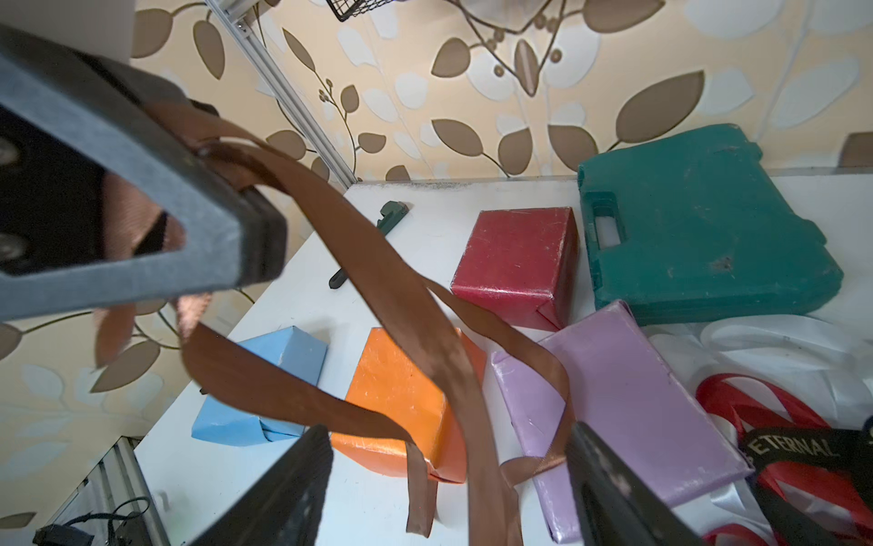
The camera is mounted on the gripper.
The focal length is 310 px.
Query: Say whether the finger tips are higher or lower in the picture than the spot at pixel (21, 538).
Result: In the picture, the finger tips appear higher than the spot at pixel (21, 538).
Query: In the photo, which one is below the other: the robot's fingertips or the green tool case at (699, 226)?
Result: The robot's fingertips appear below the green tool case at (699, 226) in the photo.
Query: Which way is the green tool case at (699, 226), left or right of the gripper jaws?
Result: The green tool case at (699, 226)? right.
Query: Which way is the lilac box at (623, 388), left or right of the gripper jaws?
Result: The lilac box at (623, 388)? right.
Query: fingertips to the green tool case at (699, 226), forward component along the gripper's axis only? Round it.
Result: 25 centimetres along the approach axis.
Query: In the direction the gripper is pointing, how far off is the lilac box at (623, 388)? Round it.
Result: Around 12 centimetres to go.
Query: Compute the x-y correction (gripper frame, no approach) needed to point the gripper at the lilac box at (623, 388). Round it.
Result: You'd move 14 centimetres right and 10 centimetres down.
